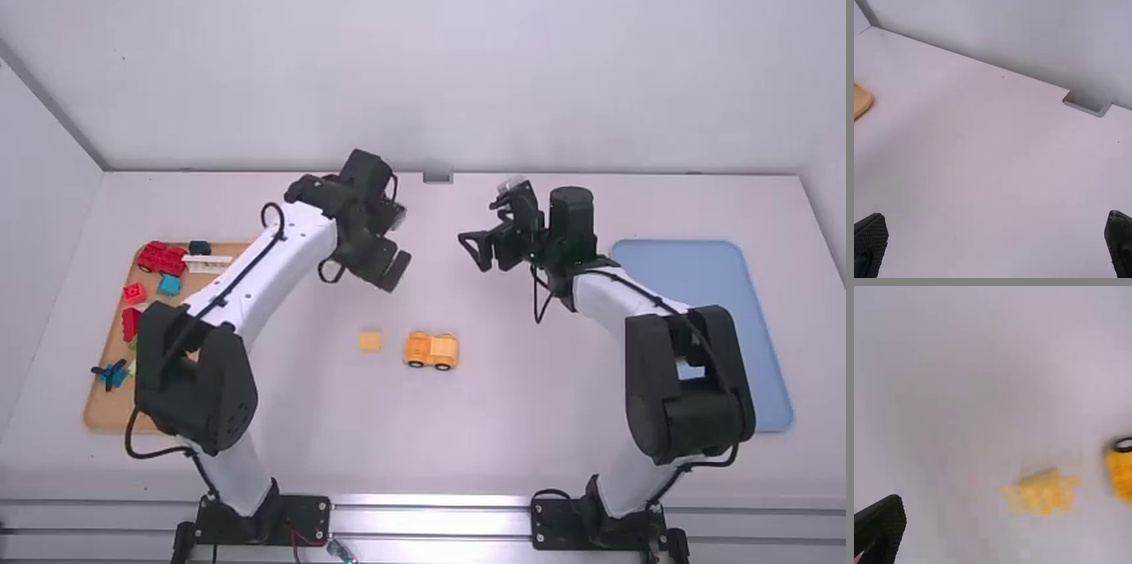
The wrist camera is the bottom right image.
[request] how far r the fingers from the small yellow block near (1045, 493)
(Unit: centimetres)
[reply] 15.0 centimetres
